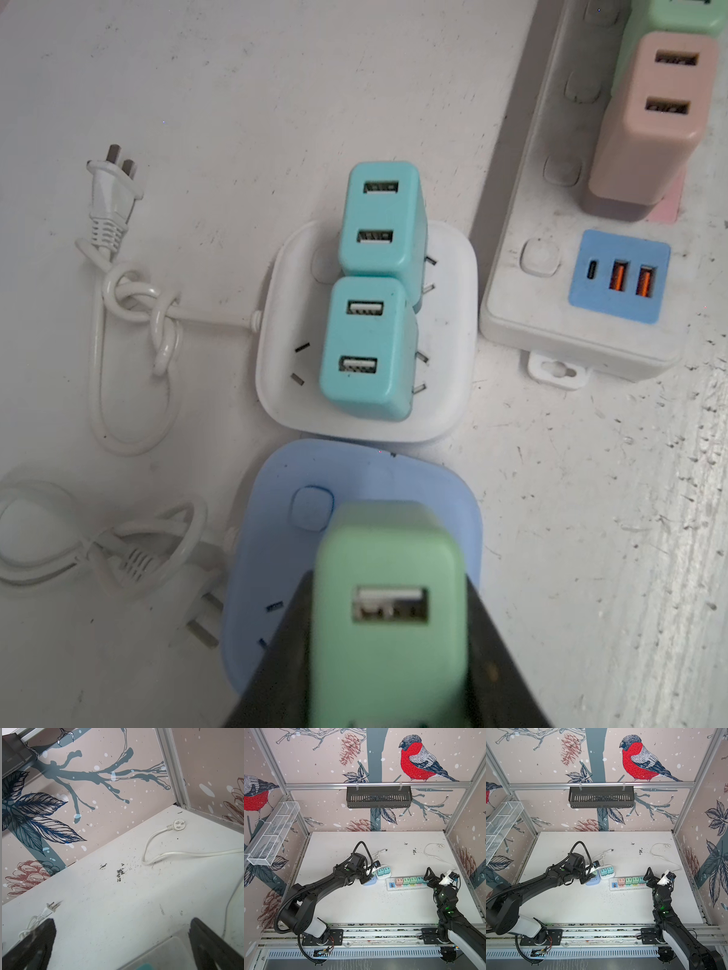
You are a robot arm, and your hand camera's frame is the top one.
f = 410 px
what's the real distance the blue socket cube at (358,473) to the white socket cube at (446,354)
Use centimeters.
Best guess: 5.9 cm.
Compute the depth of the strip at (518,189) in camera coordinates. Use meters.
0.181 m from the camera.
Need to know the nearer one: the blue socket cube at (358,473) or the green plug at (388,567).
The green plug.
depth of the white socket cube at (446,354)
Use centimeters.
Approximately 17.1 cm.
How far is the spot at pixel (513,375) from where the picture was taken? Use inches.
It's about 7.5 in away.
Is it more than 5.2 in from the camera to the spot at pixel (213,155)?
Yes
